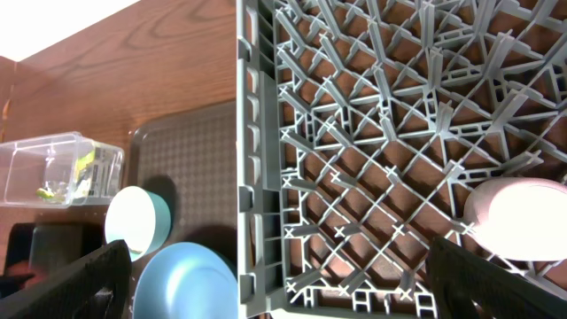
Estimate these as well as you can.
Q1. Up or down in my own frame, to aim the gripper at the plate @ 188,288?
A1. down

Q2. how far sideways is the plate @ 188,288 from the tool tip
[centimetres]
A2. left 15 centimetres

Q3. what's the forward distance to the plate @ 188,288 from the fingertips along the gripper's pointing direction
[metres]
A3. 0.25 metres

